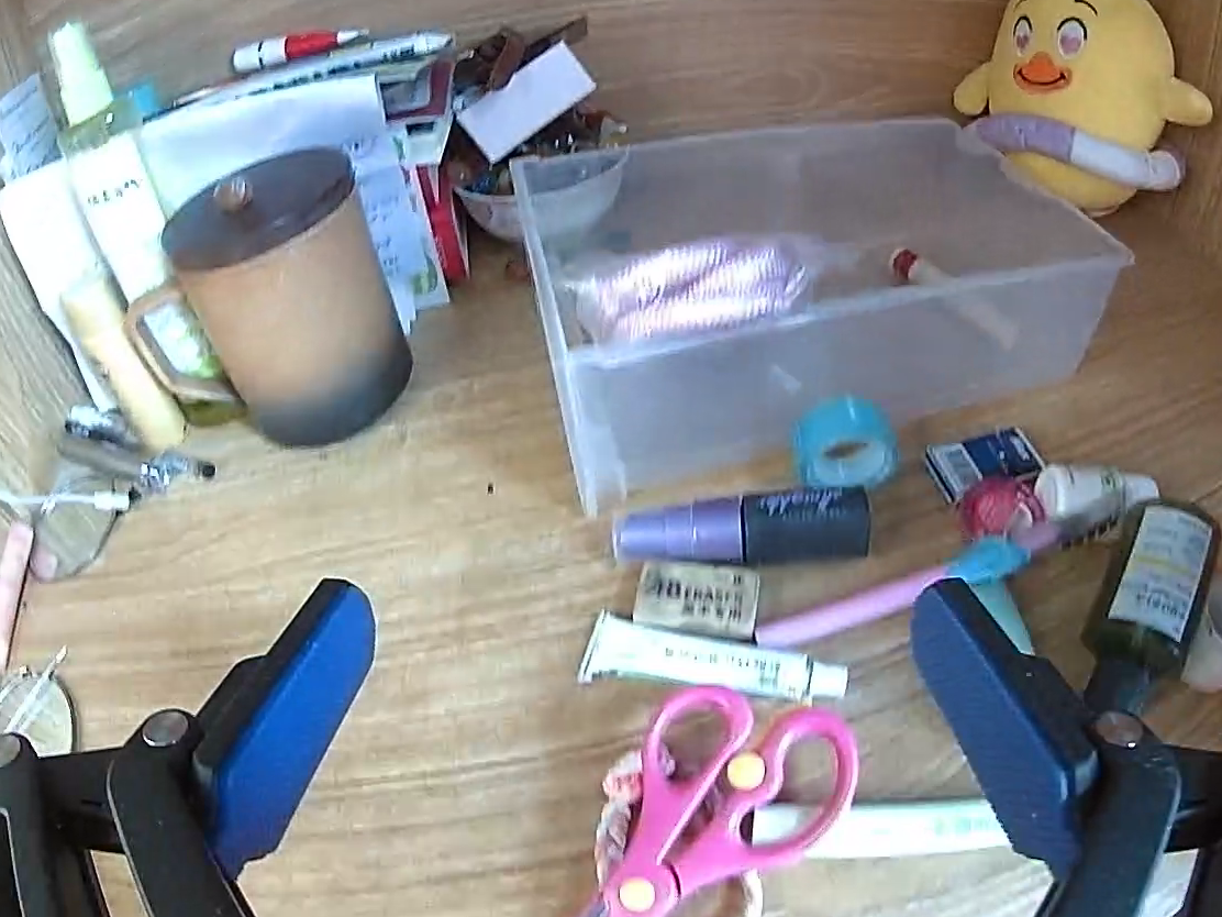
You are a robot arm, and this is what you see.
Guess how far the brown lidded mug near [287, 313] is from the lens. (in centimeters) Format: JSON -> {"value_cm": 23.6}
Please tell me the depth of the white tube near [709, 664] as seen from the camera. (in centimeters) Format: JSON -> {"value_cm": 19.5}
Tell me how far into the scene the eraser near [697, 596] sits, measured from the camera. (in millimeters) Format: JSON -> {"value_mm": 215}
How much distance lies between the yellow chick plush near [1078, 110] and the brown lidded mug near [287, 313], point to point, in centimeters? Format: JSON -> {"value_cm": 45.6}
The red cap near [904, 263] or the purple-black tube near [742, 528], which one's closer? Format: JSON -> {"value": "purple-black tube"}
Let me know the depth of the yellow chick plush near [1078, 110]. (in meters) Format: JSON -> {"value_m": 0.339}
